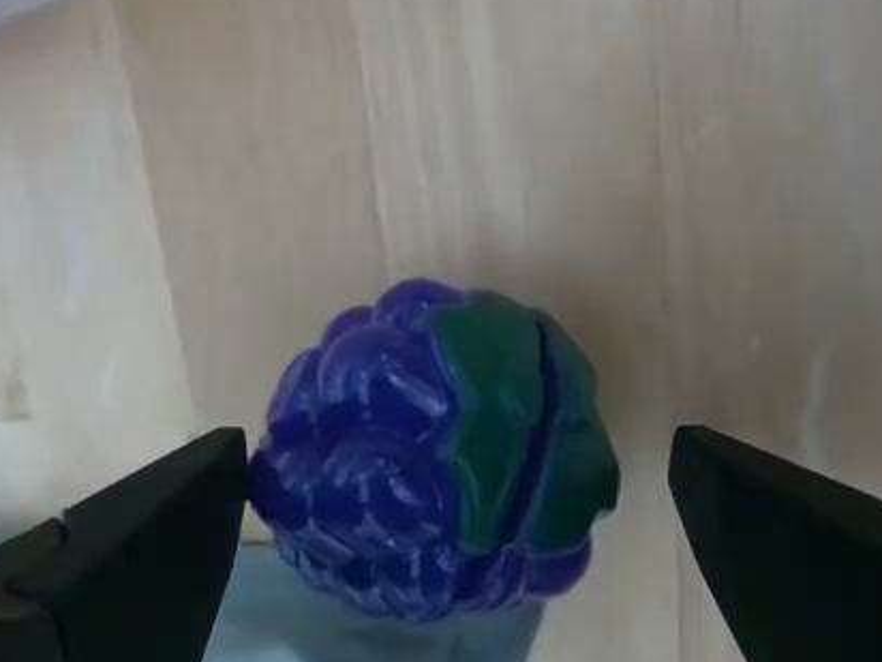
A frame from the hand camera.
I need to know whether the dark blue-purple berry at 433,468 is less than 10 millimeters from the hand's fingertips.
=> No
